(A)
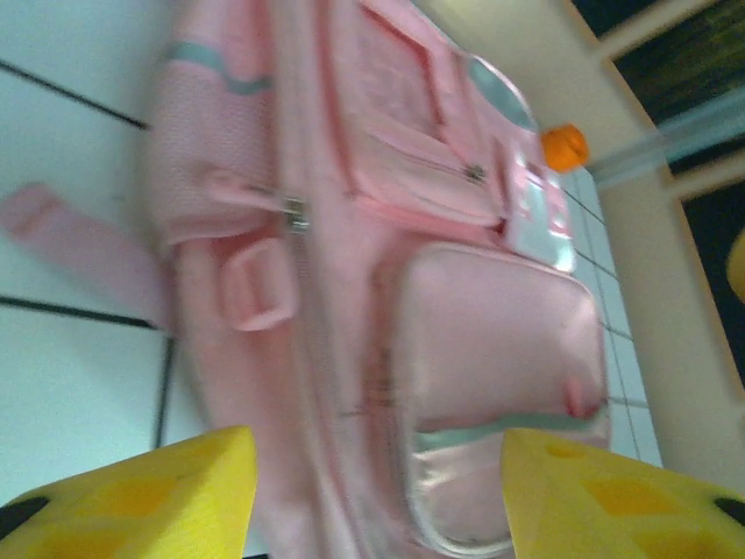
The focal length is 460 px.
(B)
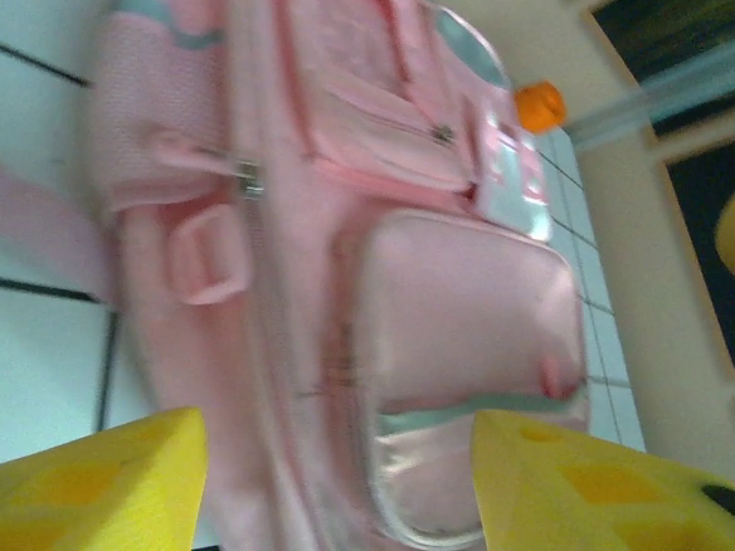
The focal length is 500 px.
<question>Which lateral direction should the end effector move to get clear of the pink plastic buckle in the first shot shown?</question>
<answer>right</answer>
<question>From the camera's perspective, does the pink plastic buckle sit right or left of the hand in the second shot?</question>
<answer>left</answer>
